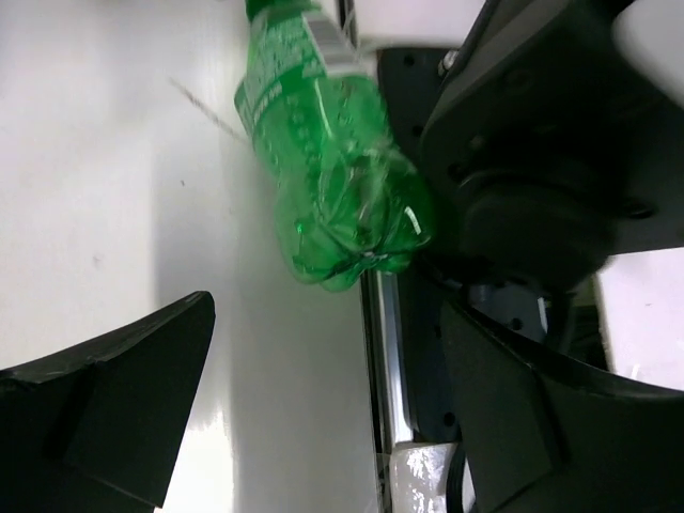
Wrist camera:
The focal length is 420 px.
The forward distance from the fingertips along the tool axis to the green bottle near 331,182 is 3.3 cm.
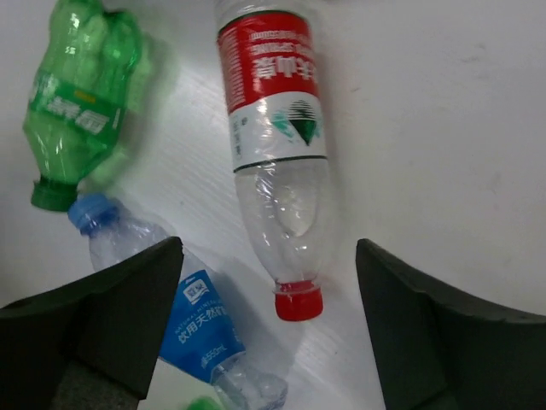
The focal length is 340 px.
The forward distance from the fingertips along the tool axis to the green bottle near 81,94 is 12.6 cm.
